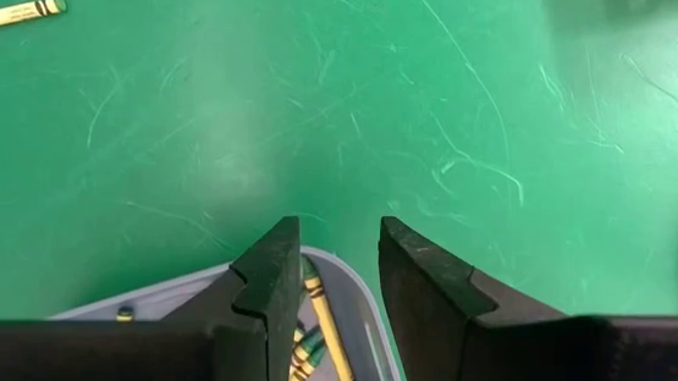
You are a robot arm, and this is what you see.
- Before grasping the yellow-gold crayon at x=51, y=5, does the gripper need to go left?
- yes
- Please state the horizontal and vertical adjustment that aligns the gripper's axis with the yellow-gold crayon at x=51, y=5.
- 16.4 cm left, 6.6 cm up
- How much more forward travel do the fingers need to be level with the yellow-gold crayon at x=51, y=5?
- 15.9 cm
